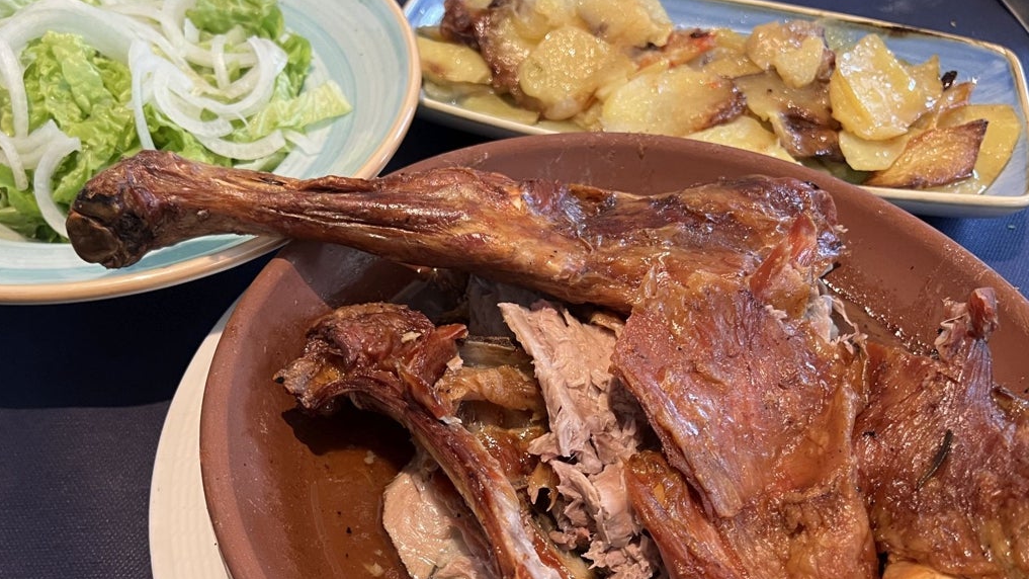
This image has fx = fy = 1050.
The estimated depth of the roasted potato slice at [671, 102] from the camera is 39.1 cm.
